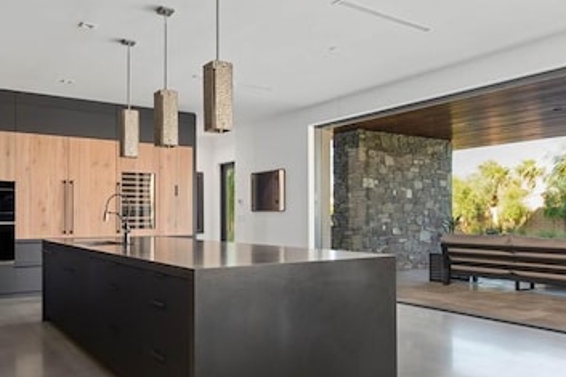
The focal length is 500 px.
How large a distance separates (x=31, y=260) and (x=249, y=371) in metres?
4.79

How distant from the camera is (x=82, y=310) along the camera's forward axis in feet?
11.3

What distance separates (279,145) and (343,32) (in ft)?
11.8

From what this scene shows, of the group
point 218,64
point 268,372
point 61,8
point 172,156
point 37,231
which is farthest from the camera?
point 172,156

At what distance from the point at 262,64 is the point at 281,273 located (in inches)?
142

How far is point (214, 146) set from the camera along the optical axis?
11397 mm

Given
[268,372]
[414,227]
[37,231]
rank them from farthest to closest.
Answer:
[414,227], [37,231], [268,372]

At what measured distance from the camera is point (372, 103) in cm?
660

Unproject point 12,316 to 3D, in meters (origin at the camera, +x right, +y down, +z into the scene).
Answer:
(-2.70, 1.27, 4.63)

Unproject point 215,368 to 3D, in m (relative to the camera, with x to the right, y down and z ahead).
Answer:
(-0.28, 0.75, 2.03)

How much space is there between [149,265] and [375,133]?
6905 millimetres

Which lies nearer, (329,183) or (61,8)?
(61,8)

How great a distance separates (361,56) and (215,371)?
402cm

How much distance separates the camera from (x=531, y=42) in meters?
4.99

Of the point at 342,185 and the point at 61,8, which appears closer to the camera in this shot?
the point at 61,8

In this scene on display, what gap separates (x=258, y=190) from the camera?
8.34 meters

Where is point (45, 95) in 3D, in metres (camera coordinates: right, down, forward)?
(-3.06, -1.20, 6.21)

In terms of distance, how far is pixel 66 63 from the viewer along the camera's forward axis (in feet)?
16.5

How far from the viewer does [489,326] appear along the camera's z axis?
15.4 ft

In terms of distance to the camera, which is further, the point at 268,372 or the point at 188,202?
the point at 188,202

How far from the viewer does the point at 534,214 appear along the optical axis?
35.4 feet

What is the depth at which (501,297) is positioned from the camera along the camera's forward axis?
21.1 ft

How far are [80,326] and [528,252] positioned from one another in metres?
5.62
